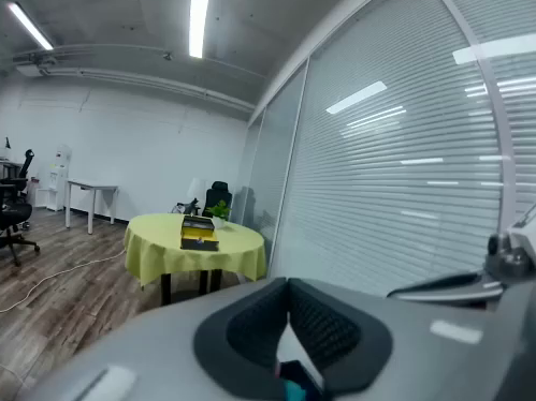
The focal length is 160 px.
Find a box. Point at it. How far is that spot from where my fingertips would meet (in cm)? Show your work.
Where the fingertips would meet: pixel (293, 271), depth ≈ 11.0 cm
Box: pixel (199, 235), depth ≈ 95.7 cm
Forward = object depth - fingertip depth = 95.7 - 11.0 = 84.7 cm
Right of the fingertips ≈ -53.7 cm
Down from the fingertips ≈ 19.1 cm
Distance = √(forward² + right² + down²) = √(84.7² + (-53.7)² + 19.1²) = 102.1 cm
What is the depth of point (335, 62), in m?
0.855
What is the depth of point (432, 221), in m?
0.356
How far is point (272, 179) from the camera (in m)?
1.459
